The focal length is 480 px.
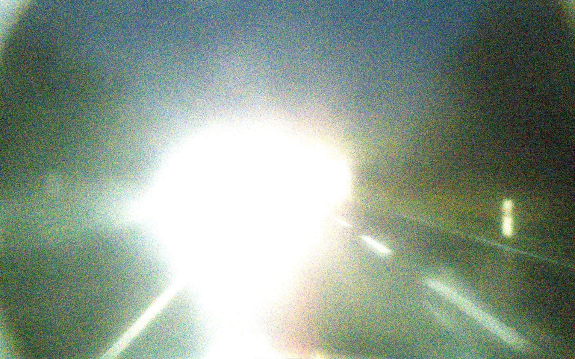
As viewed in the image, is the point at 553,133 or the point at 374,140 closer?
the point at 553,133

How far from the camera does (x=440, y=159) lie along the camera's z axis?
36.2m

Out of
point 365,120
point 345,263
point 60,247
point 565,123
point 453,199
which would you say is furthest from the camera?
point 365,120

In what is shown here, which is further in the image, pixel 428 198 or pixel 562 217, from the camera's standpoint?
pixel 428 198

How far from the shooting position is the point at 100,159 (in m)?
37.7

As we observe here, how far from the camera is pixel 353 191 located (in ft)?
188

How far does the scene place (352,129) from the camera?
57012mm

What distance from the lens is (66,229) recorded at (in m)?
14.2

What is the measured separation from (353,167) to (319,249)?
1865 inches

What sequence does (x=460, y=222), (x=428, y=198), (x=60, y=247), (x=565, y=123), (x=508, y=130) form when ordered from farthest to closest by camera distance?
(x=428, y=198) > (x=508, y=130) > (x=565, y=123) > (x=460, y=222) > (x=60, y=247)

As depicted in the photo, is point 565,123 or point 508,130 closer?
point 565,123

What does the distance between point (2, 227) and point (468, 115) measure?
25.5 metres

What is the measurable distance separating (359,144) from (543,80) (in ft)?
115

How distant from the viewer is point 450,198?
2867 centimetres

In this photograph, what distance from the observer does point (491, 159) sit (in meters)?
27.8

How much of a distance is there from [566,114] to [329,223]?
129 feet

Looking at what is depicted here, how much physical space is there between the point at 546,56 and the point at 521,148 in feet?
13.4

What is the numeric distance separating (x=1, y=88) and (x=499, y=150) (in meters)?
26.3

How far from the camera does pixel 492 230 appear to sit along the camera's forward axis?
1391 centimetres

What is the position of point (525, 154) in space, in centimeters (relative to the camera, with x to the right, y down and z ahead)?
(1055, -97, 2191)

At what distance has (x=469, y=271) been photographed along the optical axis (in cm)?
801

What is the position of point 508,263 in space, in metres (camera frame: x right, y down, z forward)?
(3.92, 1.50, 8.75)

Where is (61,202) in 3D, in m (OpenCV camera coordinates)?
(-13.27, 1.41, 27.82)
